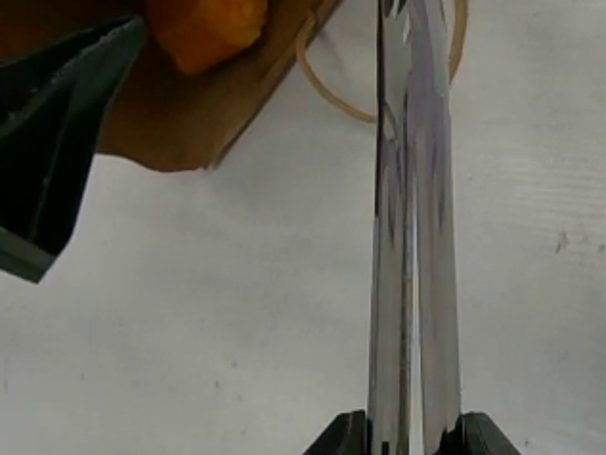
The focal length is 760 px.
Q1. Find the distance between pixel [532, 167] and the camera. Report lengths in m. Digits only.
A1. 0.257

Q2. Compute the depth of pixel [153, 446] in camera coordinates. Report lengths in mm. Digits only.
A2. 390

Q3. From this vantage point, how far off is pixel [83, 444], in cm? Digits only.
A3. 43.8

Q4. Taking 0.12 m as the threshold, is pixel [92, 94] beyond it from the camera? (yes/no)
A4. Yes.

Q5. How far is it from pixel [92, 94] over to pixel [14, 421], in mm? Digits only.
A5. 333

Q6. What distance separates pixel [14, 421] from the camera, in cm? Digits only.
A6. 50.0

